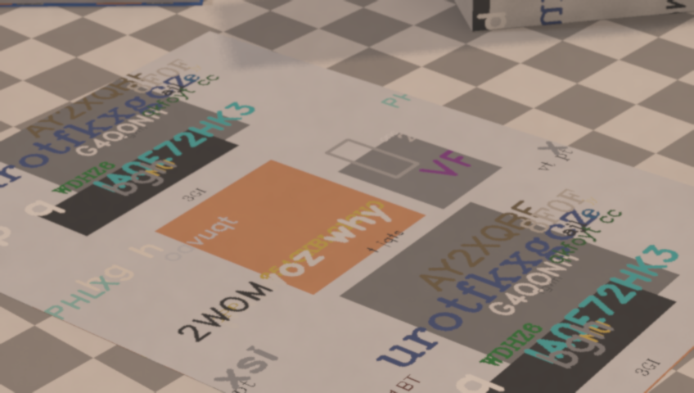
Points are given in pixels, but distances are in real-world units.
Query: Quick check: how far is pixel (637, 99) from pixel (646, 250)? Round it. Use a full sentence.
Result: The distance separating pixel (637, 99) and pixel (646, 250) is roughly 0.12 m.
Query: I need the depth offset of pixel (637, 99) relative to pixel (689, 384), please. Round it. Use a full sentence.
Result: With pixel (689, 384) set to zero depth, pixel (637, 99) sits at 0.18 m.
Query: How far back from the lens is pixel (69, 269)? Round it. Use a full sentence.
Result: Pixel (69, 269) appears at a camera distance of 0.71 m.
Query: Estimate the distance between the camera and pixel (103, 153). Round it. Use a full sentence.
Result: Pixel (103, 153) sits 0.79 m from the camera.
